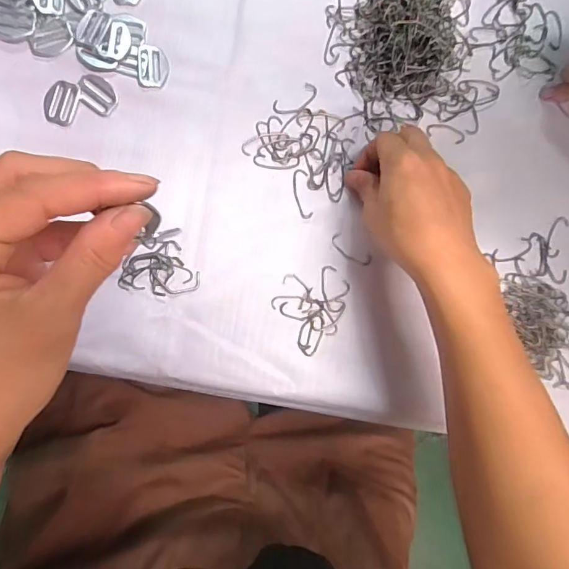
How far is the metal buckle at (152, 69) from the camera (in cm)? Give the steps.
Endpoints: (152, 45), (152, 88)
Real span: about 3.4 cm
Span in pixels = 88 - 45 = 43 px
Focal length: about 450 px
Distance from the camera = focal length * real span / span in pixels = 450 * 3.4 / 43 = 35.6 cm
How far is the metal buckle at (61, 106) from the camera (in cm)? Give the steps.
Endpoints: (61, 80), (61, 126)
Real span: about 3.5 cm
Span in pixels = 126 - 80 = 46 px
Distance from the camera = focal length * real span / span in pixels = 450 * 3.5 / 46 = 34.2 cm
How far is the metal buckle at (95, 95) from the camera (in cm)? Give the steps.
Endpoints: (79, 80), (115, 107)
Real span: about 3.5 cm
Span in pixels = sqrt((115 - 79)^2 + (107 - 80)^2) = 45 px
Distance from the camera = focal length * real span / span in pixels = 450 * 3.5 / 45 = 35.0 cm
